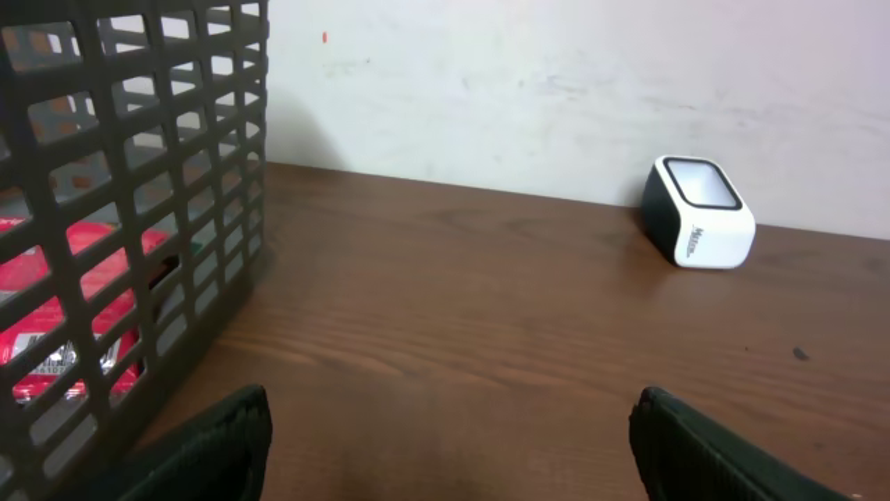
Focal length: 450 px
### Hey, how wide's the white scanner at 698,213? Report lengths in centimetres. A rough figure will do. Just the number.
12

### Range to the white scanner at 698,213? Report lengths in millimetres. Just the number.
467

